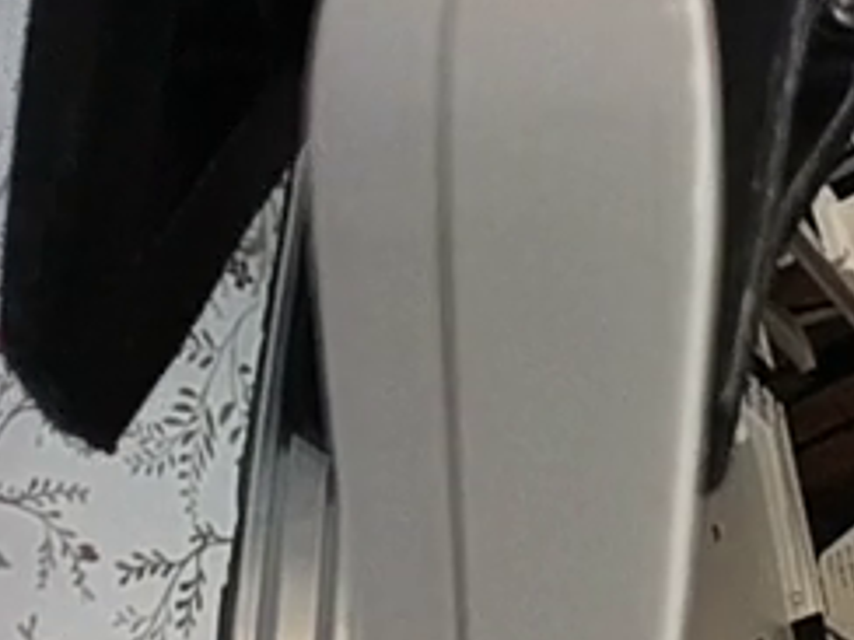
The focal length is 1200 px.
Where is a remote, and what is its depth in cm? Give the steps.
Location: (502, 466)
Edge pixels: (327, 424), (701, 424)
Apparent span = 701 - 327 = 374 px
Real span: about 1.6 cm
Distance from the camera = focal length * real span / apparent span = 1200 * 1.6 / 374 = 5.1 cm
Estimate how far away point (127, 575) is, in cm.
36.9
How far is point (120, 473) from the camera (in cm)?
38.9
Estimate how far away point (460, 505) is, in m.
0.050
